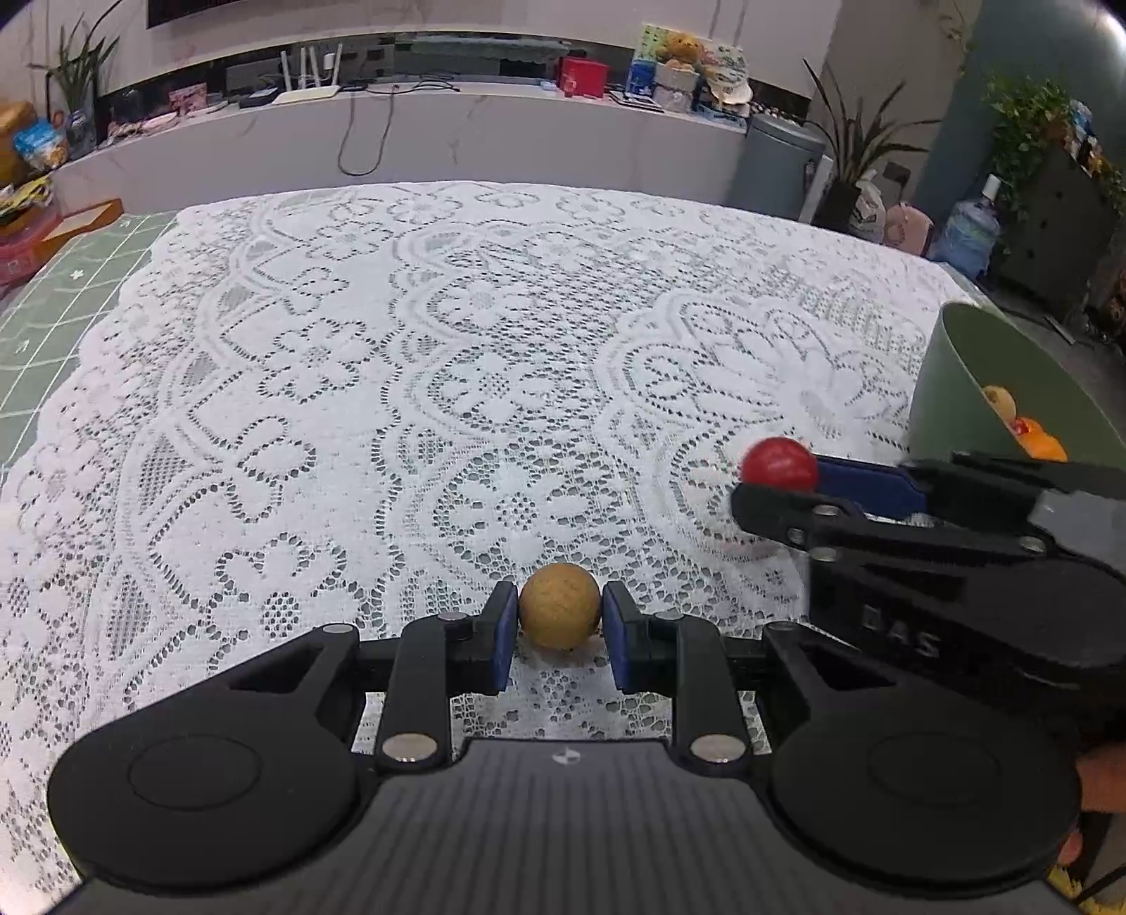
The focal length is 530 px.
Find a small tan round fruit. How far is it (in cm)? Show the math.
Pixel: (560, 614)
Edges: (560, 562), (560, 653)
Span in the image = 653 - 562 = 91 px
Physical span: about 2.7 cm
Depth = focal length * physical span / span in the image = 530 * 2.7 / 91 = 15.7 cm
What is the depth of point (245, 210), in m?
0.361
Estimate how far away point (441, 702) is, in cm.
7.3
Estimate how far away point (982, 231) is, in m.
1.656
